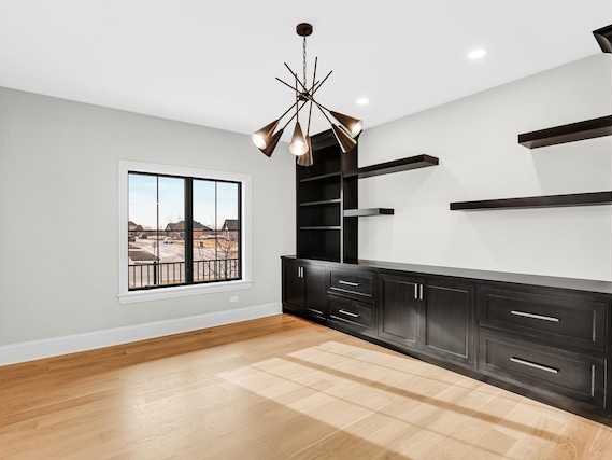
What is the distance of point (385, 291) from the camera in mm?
3805

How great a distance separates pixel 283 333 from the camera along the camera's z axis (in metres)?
4.37

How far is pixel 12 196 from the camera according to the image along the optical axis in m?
3.40

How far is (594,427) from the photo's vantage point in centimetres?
233

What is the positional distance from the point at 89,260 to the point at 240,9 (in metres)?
3.07

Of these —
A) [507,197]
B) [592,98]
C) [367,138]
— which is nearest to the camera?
[592,98]

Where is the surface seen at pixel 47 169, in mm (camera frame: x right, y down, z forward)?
(-2659, -621, 3573)

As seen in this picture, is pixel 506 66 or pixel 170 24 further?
pixel 506 66

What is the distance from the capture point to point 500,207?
3.20 metres

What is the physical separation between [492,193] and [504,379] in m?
1.71

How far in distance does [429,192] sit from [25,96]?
436 cm

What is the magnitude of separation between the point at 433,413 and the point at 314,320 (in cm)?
247

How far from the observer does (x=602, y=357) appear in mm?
2369

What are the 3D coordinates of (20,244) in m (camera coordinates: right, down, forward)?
(-2.84, 0.14, 3.45)

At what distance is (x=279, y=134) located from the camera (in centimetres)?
256

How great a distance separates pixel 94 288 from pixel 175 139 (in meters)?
1.99

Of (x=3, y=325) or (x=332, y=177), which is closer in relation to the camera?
(x=3, y=325)

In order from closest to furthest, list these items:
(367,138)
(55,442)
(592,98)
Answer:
(55,442), (592,98), (367,138)

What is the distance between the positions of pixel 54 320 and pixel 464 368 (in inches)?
160

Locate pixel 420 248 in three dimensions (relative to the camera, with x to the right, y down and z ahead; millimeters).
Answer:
(1336, 214, 4153)

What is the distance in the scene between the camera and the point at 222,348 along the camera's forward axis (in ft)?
12.5

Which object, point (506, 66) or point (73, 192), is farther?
point (73, 192)

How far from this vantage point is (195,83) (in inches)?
130
